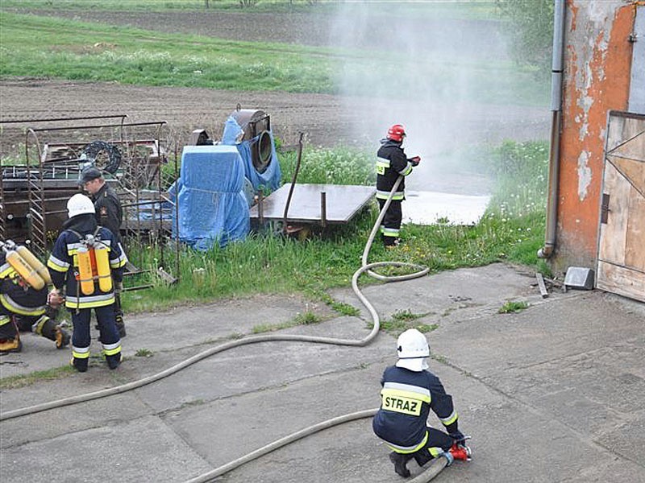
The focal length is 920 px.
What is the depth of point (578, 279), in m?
10.734
